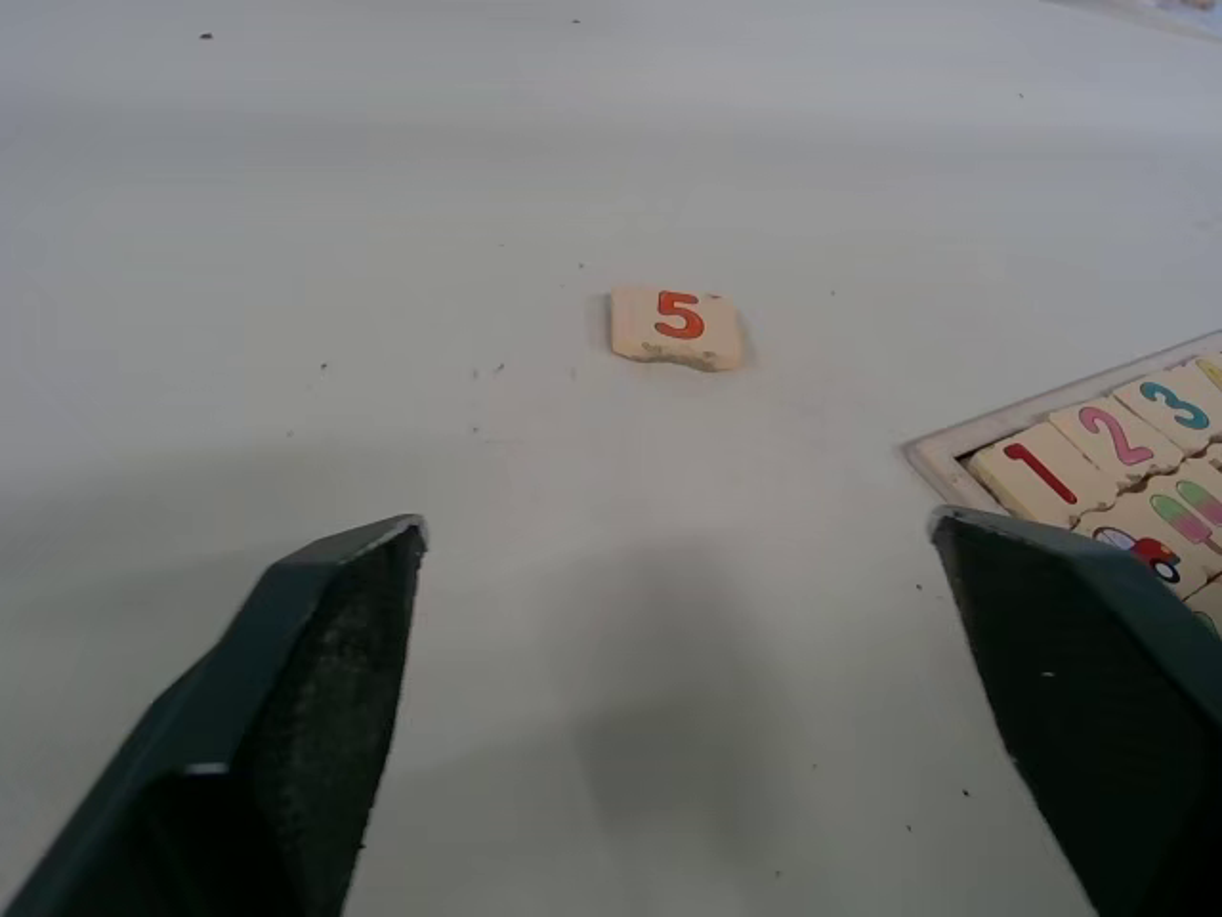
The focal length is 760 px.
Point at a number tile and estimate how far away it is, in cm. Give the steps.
Position in the image: (659, 325)
Opposite edges: (612, 321), (741, 336)
Apparent size = √((741 − 612)² + (336 − 321)²) = 130 px
Actual size ≈ 3.6 cm
Distance from the camera = focal length × actual size ÷ apparent size = 760 × 3.6 ÷ 130 = 21.0 cm
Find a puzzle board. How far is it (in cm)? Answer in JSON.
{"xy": [1110, 457], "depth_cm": 20.5}
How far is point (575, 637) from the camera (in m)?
0.141
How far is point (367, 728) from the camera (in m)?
0.079
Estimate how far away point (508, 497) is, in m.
0.160
